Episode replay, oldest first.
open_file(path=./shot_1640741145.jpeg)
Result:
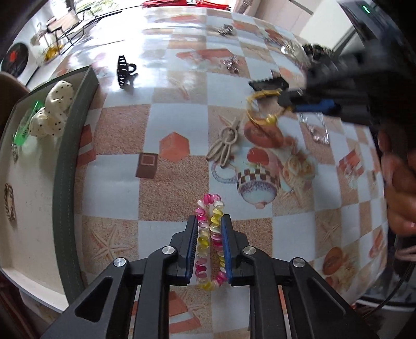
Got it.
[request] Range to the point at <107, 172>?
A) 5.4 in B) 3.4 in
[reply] A
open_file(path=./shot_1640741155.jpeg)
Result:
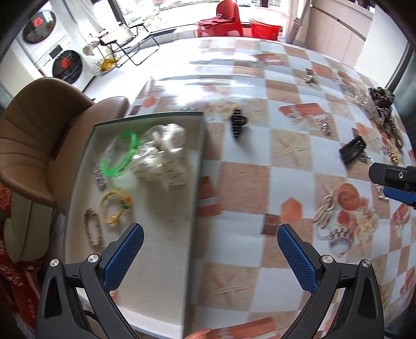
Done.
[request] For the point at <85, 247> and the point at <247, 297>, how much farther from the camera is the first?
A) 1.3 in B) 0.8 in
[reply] A
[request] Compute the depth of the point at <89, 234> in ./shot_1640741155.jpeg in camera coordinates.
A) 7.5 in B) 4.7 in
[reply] A
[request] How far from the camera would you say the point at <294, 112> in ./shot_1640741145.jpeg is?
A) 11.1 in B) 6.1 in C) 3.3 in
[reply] B
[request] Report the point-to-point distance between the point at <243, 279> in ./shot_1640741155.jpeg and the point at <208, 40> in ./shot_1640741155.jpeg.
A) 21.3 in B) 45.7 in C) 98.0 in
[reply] A
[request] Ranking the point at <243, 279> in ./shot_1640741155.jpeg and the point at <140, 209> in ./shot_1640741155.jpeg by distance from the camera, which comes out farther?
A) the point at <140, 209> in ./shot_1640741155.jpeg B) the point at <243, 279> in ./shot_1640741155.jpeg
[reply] A
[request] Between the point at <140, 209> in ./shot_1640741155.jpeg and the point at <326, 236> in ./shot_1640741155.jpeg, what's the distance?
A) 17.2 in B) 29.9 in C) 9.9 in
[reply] C
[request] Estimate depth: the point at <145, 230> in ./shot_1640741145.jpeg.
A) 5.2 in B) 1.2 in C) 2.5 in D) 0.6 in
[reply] A
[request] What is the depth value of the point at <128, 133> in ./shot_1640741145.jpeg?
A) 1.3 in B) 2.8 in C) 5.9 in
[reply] C
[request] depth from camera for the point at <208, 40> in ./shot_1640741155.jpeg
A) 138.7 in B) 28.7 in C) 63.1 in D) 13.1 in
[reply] D
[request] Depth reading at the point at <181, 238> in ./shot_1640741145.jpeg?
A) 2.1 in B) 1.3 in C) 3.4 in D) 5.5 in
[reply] C
